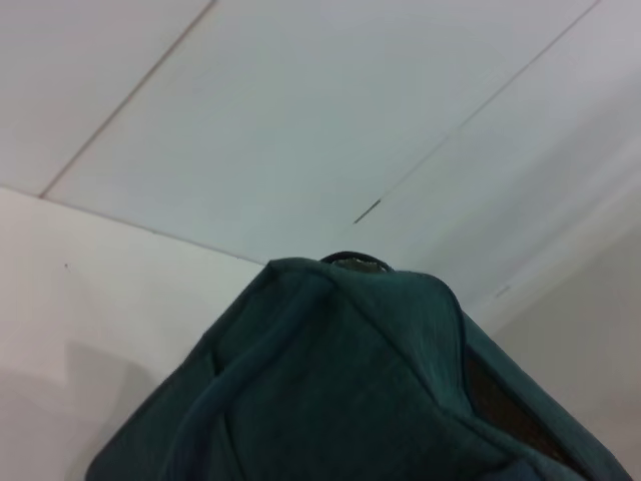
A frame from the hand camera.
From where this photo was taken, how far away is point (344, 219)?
Around 29.4 in.
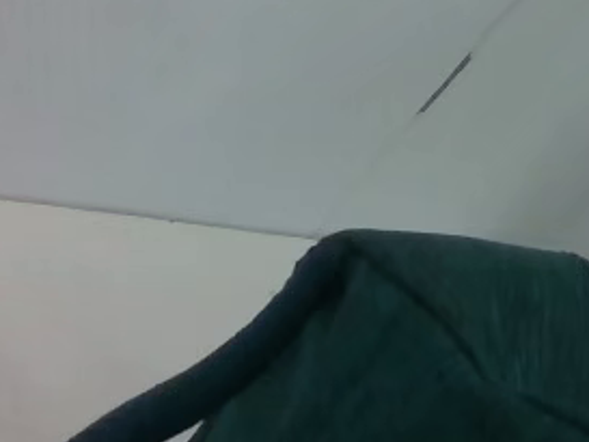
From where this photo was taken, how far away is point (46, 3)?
Around 20.0 in.
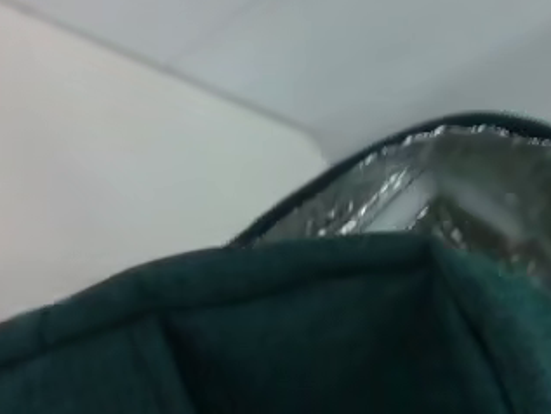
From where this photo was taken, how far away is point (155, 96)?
Around 24.9 in.
